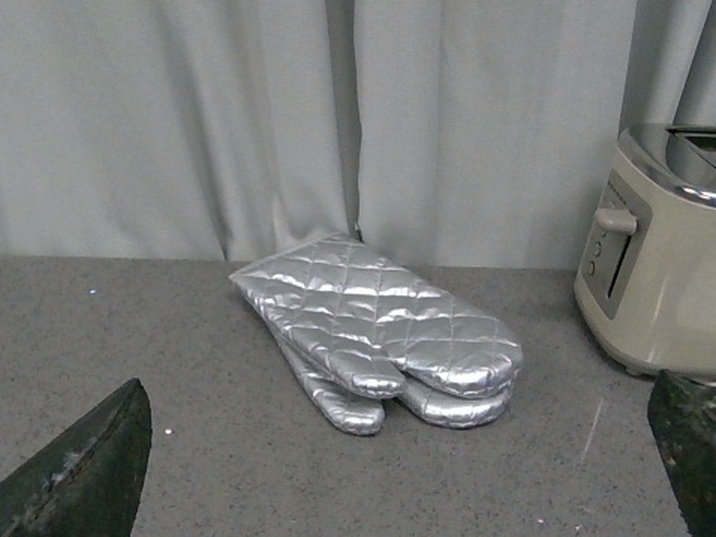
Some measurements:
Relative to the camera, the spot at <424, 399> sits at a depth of 47.7 cm.
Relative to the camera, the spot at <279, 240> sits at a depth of 68.4 cm.
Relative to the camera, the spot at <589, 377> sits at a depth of 53.9 cm.
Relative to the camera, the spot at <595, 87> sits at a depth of 57.6 cm.
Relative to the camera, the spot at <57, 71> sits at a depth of 57.2 cm.
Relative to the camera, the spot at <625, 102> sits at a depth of 60.6 cm.
